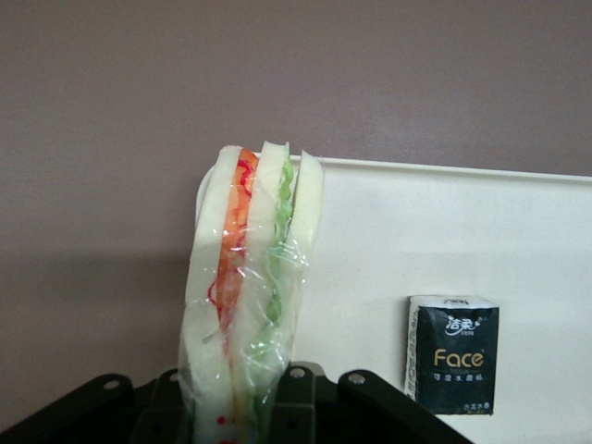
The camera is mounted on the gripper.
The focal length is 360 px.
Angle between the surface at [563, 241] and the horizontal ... 0°
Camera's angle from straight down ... 3°
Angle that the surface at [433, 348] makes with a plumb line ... 76°
